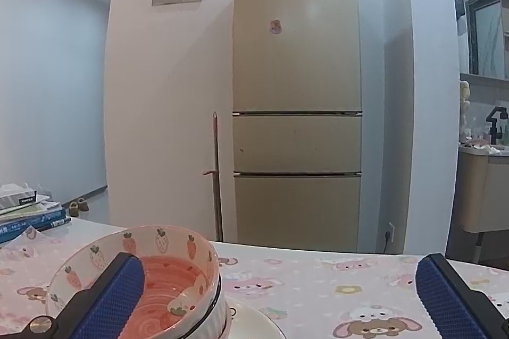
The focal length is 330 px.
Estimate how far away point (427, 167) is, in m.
1.36
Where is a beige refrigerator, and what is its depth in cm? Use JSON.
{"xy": [297, 57], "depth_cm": 124.5}
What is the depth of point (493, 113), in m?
1.61
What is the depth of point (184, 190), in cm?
182.2
